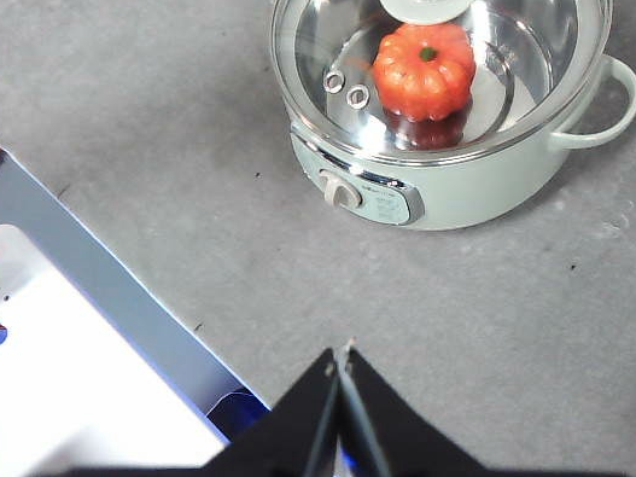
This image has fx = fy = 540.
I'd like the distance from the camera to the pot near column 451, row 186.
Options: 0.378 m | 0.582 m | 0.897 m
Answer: 0.378 m
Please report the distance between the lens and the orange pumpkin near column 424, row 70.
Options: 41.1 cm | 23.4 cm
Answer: 41.1 cm
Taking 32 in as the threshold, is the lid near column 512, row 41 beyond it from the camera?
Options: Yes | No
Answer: No
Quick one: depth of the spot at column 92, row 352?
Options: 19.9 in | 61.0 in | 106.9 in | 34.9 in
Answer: 19.9 in
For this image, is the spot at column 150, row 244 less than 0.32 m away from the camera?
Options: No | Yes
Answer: No
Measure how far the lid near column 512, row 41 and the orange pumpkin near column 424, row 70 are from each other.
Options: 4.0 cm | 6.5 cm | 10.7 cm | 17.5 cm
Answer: 10.7 cm
